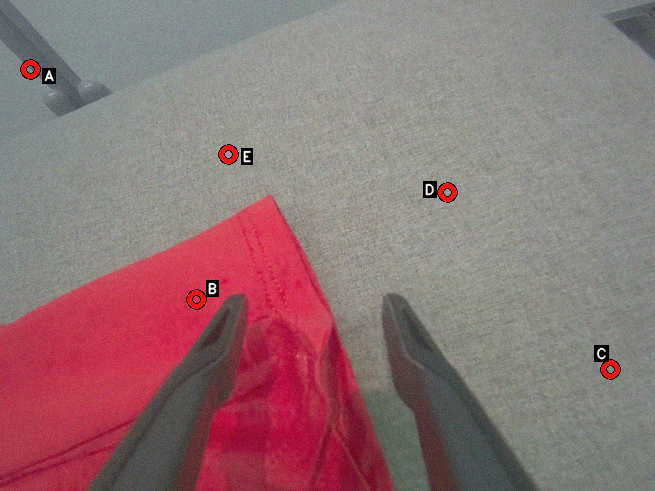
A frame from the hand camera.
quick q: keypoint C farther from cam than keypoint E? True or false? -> false
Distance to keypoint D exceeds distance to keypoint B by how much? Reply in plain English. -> The distance from the camera to keypoint D minus the distance to keypoint B comes out to 3.4 cm.
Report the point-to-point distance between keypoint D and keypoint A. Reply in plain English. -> Measured in 3D, the distance from keypoint D to keypoint A is 63.3 cm.
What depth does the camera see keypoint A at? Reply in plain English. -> Keypoint A is at a depth of 47.4 cm.
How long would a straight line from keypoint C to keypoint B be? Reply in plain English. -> A straight line from keypoint C to keypoint B would be 14.6 cm long.
